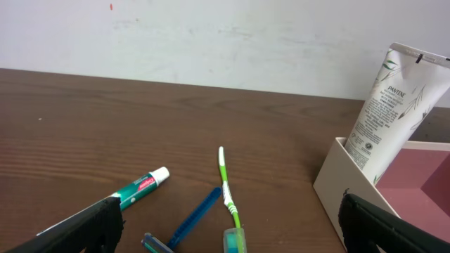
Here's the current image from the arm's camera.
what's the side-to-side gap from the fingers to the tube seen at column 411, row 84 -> 17.7 cm to the right.
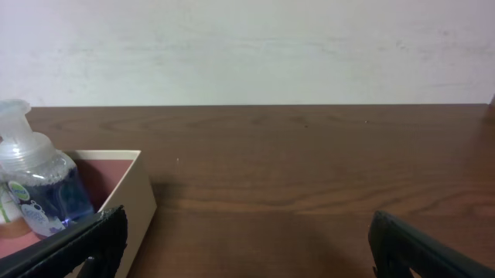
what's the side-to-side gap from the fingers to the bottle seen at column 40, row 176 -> 19.3 cm to the left.
